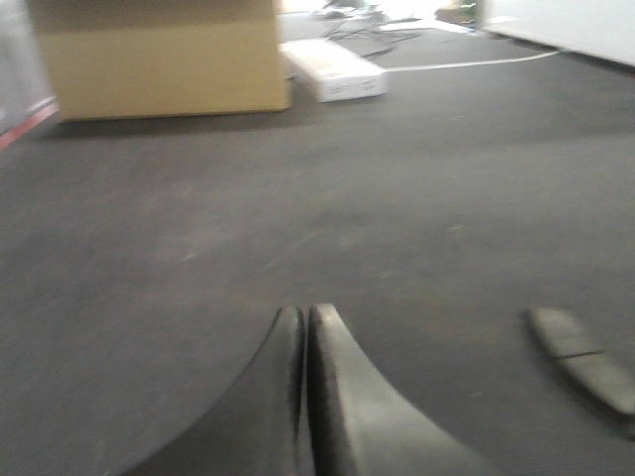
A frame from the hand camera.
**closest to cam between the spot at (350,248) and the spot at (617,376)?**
That would be the spot at (617,376).

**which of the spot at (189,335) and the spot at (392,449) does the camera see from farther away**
It would be the spot at (189,335).

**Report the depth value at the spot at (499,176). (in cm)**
I'd estimate 63.7 centimeters.

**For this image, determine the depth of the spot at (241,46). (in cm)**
It's 92.1 centimeters away.

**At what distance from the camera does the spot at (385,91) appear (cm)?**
It's 108.4 centimeters away.

